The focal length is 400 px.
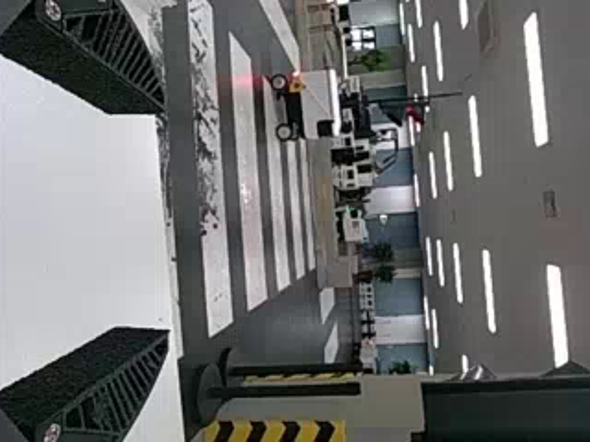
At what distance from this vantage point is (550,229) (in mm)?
3701

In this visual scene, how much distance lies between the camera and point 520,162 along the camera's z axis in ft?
14.218

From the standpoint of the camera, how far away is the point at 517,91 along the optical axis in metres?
4.276

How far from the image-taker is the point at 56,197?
0.400 metres

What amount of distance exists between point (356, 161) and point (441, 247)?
308.6 centimetres

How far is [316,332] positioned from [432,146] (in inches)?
247.40

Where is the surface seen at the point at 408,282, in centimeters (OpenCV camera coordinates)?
(391.8, 212.8, 1360.3)

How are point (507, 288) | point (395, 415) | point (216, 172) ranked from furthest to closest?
point (507, 288) → point (216, 172) → point (395, 415)

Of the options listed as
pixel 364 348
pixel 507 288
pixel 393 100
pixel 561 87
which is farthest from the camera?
pixel 364 348

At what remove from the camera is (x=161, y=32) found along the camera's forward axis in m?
2.148

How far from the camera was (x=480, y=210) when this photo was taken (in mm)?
6175

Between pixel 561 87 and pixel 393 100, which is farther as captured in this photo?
pixel 393 100

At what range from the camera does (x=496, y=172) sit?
5.199m

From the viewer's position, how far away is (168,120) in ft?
7.112

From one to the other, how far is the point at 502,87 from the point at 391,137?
7526 mm

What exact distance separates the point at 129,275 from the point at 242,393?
6.446 feet

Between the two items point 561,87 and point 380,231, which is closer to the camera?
point 561,87

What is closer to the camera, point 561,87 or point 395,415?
point 395,415

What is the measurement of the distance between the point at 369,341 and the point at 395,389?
1085.3 cm

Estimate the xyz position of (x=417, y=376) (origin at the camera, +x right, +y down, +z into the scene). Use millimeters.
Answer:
(868, 1101, 2780)

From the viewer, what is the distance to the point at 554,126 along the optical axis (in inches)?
136.48

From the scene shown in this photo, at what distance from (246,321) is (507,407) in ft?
6.770

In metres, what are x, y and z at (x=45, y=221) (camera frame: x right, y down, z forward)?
(-0.233, 0.001, 0.385)
